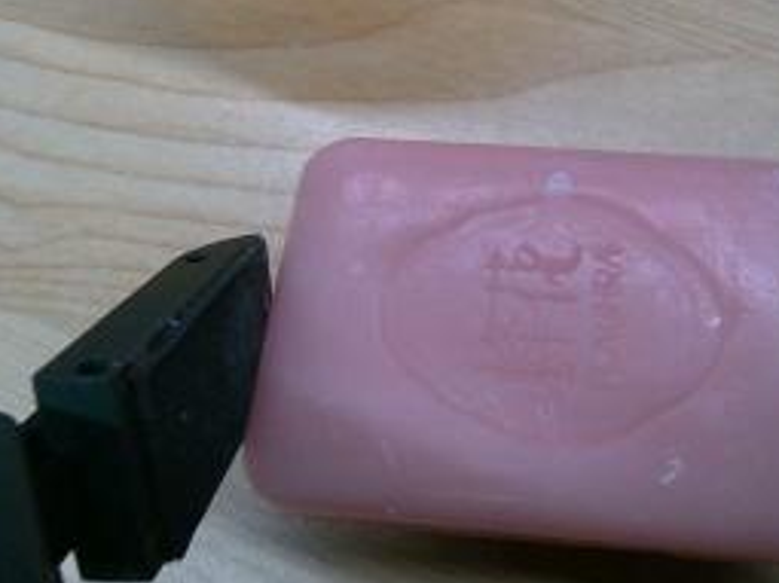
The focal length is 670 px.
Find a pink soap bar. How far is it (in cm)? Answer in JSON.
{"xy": [557, 373], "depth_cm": 7.6}
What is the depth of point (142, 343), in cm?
6.6
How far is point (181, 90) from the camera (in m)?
0.133
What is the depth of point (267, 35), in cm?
13.7
